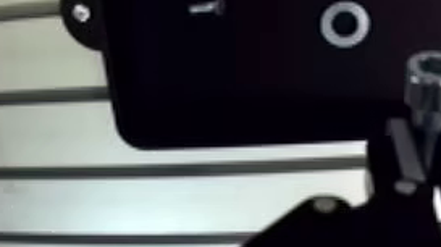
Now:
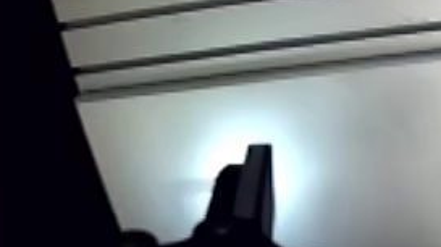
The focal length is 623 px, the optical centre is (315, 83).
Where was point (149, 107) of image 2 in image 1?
out of view
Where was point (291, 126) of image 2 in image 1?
out of view
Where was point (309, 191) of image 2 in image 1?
out of view
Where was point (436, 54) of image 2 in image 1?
out of view
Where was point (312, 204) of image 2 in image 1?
out of view
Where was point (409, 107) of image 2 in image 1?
out of view
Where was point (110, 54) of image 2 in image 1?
out of view
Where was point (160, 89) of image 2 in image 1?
out of view
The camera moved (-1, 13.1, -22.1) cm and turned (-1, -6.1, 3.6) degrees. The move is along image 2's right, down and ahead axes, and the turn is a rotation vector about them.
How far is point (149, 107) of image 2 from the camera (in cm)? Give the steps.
Same point in image 1: out of view, so can't triangulate
Depth ≈ 61.5 cm
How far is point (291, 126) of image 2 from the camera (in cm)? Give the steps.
Same point in image 1: out of view, so can't triangulate
Depth ≈ 62.0 cm
